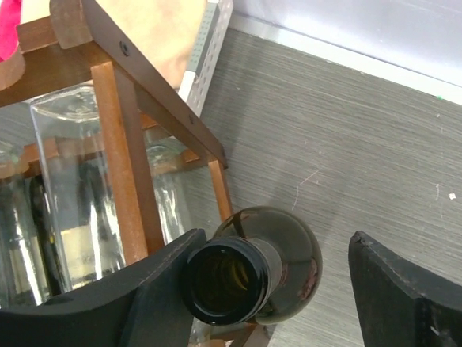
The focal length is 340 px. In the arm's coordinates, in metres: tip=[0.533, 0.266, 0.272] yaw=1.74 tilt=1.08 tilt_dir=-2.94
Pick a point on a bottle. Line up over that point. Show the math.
Bottle: at (251, 272)
Where the gripper would land: (281, 243)
Offset right in the picture: about -0.004 m
Offset up in the picture: about -0.015 m
Picture right, in the arm's axes = (cos(yaw), sin(yaw)) = (cos(1.74), sin(1.74)) = (-0.168, 0.986)
Picture up, in the arm's axes = (-sin(yaw), cos(yaw)) = (-0.986, -0.168)
Move = offset right * picture right + offset up * picture up = -0.004 * (-0.168, 0.986) + (-0.015) * (-0.986, -0.168) = (0.015, -0.001) m
Goal = tip + move = (0.533, 0.266) + (0.015, -0.001) = (0.548, 0.265) m
Distance to move = sqrt(0.015^2 + (-0.001)^2) = 0.015 m
Lined up already (within 0.02 m)? 0.015 < 0.02, so yes
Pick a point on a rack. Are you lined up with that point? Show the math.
Rack: at (77, 49)
Where the gripper would land: (281, 243)
Offset right in the picture: about -0.090 m
Offset up in the picture: about 0.084 m
Picture right, in the arm's axes = (cos(yaw), sin(yaw)) = (cos(1.74), sin(1.74)) = (-0.168, 0.986)
Picture up, in the arm's axes = (-sin(yaw), cos(yaw)) = (-0.986, -0.168)
Move = offset right * picture right + offset up * picture up = -0.090 * (-0.168, 0.986) + 0.084 * (-0.986, -0.168) = (-0.068, -0.103) m
Goal = tip + move = (0.533, 0.266) + (-0.068, -0.103) = (0.465, 0.163) m
Distance to move = sqrt((-0.068)^2 + (-0.103)^2) = 0.123 m
Lined up (within 0.02 m)? 0.123 >= 0.02, so no
